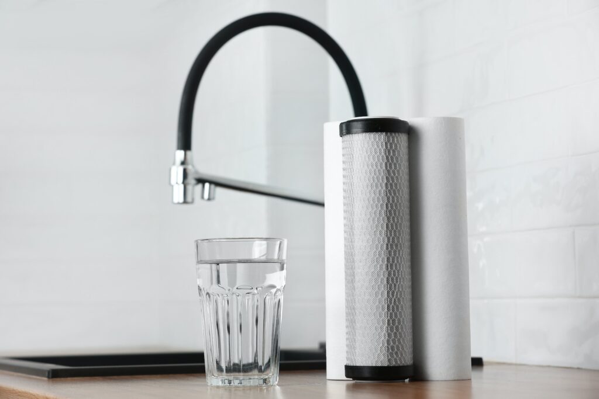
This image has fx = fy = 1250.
Quick one: depth of the glass of water at column 241, row 308? Round it.
Around 1.2 m.
Check whether the distance from the camera to the black bottom cap of filter at column 379, row 373 is below 2 m. Return a boolean.
True
Work out whether the carbon block filter cartridge at column 377, row 248 or the point at column 520, row 62 is the more distant one.
The point at column 520, row 62 is more distant.
Judging by depth only, is the faucet spout at column 189, row 100 nearer to the viewer than the black cap on filter at column 373, row 125? Return a boolean.
False
Is the point at column 529, row 21 out past 0.7 m from the camera? Return a boolean.
True
